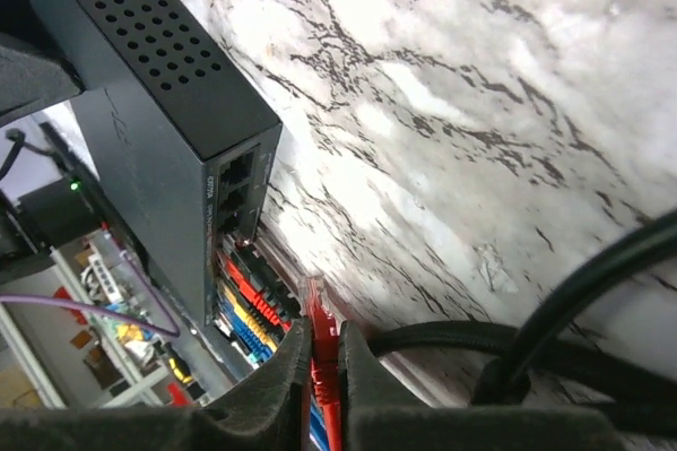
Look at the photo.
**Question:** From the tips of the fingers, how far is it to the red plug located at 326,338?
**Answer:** It measures 9 mm.

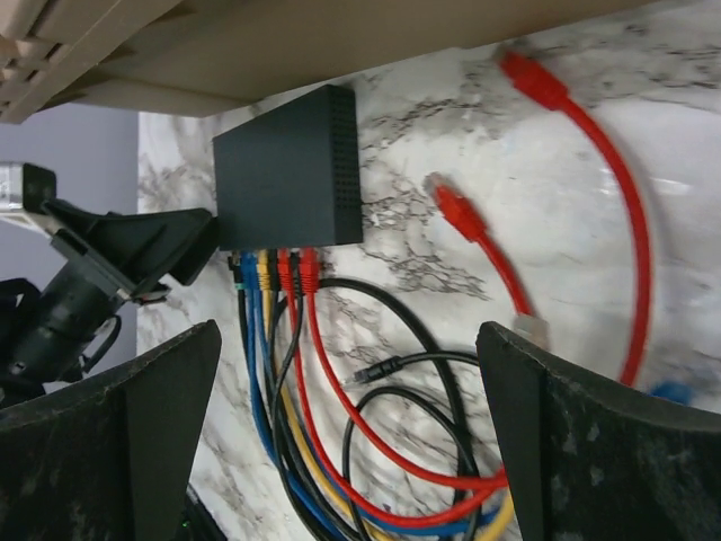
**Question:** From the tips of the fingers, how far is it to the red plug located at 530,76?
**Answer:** It measures 142 mm.

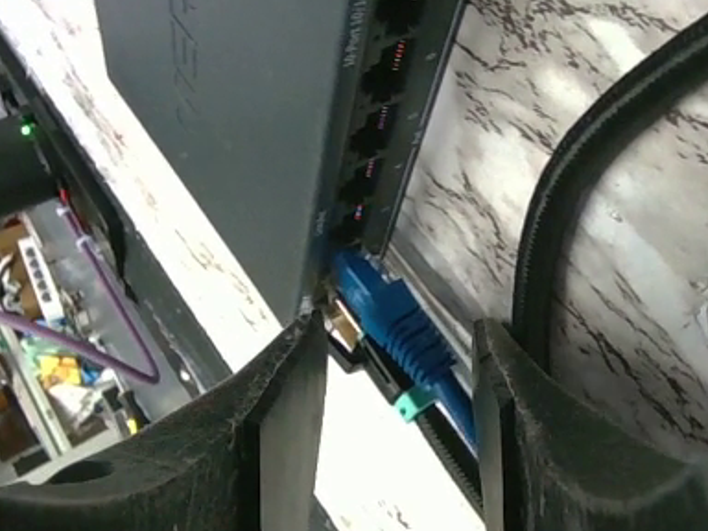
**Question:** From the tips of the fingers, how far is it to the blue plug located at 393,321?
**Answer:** It measures 3 mm.

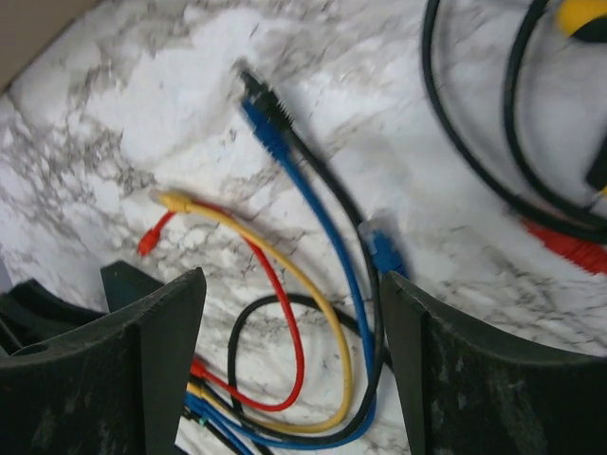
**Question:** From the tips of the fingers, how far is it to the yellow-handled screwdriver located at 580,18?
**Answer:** It measures 136 mm.

